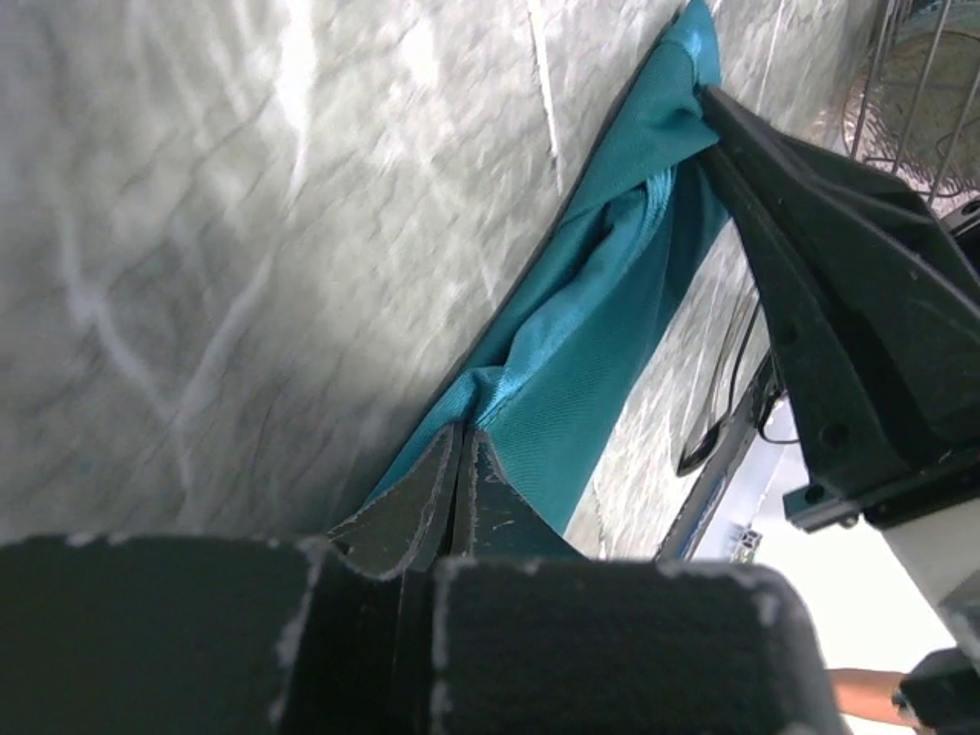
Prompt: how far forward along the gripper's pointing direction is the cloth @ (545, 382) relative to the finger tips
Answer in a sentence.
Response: The remaining forward travel before the fingers are even with the cloth is 2.7cm.

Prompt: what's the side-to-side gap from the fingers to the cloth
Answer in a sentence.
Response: The TCP must translate sideways to align with the cloth, by 2.2cm to the right.

